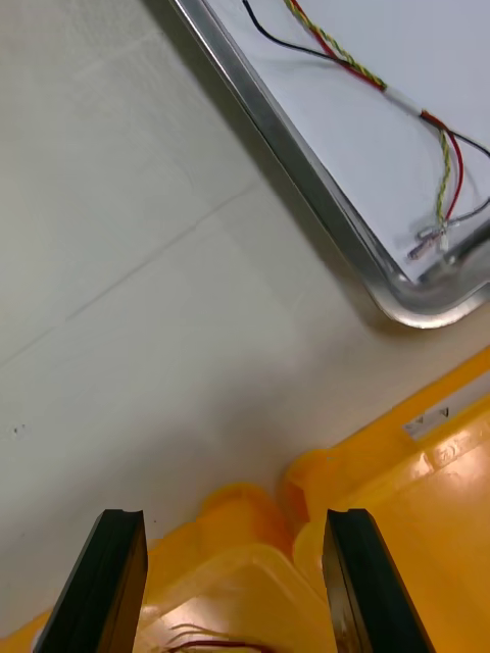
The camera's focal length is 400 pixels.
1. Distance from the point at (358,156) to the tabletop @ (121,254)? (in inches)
5.8
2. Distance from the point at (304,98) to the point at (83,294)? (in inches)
6.6
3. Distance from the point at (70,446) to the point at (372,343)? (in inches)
8.2
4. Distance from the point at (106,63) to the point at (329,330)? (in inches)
7.7
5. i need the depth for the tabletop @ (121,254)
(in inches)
9.2
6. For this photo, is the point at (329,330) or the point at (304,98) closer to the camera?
point at (304,98)
